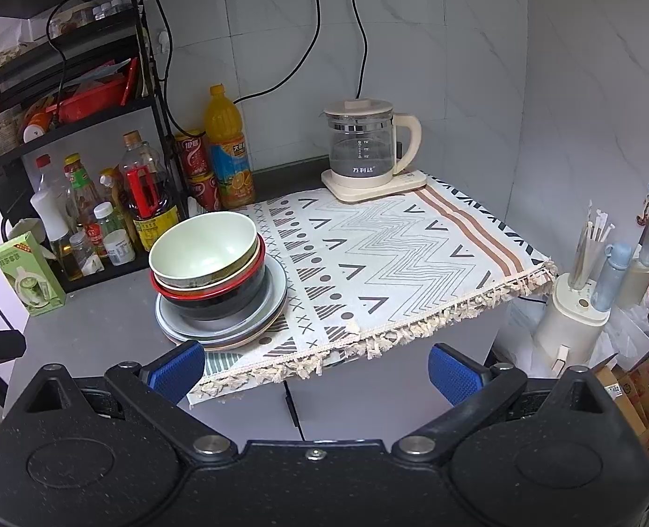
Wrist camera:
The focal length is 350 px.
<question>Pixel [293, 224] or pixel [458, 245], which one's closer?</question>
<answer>pixel [458, 245]</answer>
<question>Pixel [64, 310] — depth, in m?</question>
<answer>0.542</answer>
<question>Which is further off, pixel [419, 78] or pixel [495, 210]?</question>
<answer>pixel [495, 210]</answer>
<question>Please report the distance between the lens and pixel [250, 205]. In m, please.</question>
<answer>0.770</answer>
